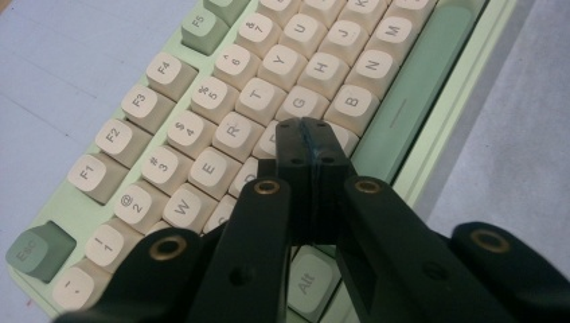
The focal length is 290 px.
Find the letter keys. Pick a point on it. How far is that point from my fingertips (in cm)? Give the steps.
Where the fingertips would meet: pixel (298, 148), depth ≈ 10.8 cm
Letter keys: pixel (260, 101), depth ≈ 14.5 cm
Forward = object depth − fingertip depth = 14.5 − 10.8 = 3.7 cm
Right of the fingertips ≈ -1.7 cm
Down from the fingertips ≈ -2.5 cm
Straight-line distance = √(forward² + right² + down²) = √(3.7² + (-1.7)² + (-2.5)²) = 4.8 cm
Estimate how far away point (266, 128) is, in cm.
14.4
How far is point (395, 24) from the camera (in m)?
0.14
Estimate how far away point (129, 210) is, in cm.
12.7
